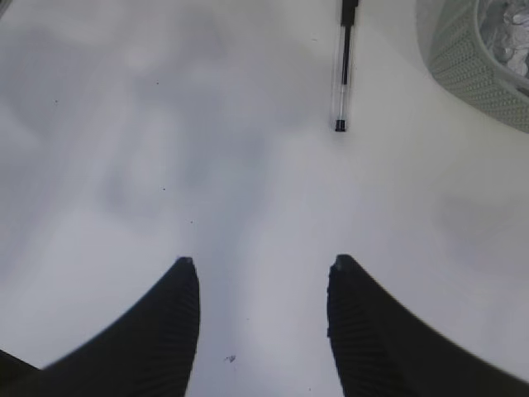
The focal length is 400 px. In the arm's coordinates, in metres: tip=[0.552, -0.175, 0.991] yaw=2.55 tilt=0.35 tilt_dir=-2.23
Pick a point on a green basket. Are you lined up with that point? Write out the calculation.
Green basket: at (475, 62)
Going straight down, the gripper lands at: (251, 194)
Offset right in the picture ≈ 0.136 m
Offset up in the picture ≈ 0.086 m
Picture right, in the arm's axes = (cos(yaw), sin(yaw)) = (cos(2.55), sin(2.55)) = (-0.830, 0.558)
Picture up, in the arm's axes = (-sin(yaw), cos(yaw)) = (-0.558, -0.830)
Move = offset right × picture right + offset up × picture up = 0.136 × (-0.830, 0.558) + 0.086 × (-0.558, -0.830) = (-0.161, 0.005) m
Target = tip + move = (0.552, -0.175) + (-0.161, 0.005) = (0.391, -0.170) m
Distance to move = √((-0.161)² + 0.005²) = 0.161 m
Lined up (within 0.02 m)? 0.161 ≥ 0.02, so no
